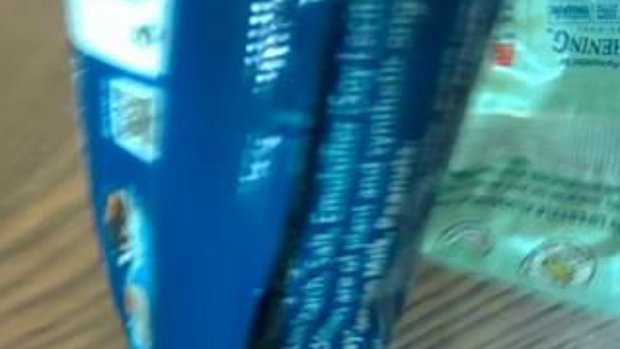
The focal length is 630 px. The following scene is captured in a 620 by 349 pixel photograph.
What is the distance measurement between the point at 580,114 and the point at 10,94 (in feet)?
0.48

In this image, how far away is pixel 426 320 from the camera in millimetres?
170

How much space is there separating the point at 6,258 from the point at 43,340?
2.9 centimetres

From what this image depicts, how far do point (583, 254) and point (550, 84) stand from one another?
0.03 m

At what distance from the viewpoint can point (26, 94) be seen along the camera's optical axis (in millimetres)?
174

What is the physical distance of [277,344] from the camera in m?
0.06

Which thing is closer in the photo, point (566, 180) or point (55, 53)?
point (566, 180)

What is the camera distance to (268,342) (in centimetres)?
6.0

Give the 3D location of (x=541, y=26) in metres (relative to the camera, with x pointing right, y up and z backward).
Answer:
(0.045, 0.030, -0.131)

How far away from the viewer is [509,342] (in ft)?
0.55

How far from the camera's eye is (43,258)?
0.19 metres

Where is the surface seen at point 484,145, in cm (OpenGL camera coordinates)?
(3.6, 0.6, -13.9)

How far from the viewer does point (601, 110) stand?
0.13m

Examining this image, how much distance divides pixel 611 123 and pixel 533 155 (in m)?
0.01

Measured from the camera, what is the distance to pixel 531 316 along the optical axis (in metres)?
0.16

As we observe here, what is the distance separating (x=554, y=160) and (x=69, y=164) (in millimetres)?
127

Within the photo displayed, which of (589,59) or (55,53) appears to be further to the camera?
(55,53)

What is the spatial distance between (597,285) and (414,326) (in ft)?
0.18

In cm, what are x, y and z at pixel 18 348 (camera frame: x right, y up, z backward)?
(-9.6, -5.7, -19.9)

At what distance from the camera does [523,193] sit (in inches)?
5.24
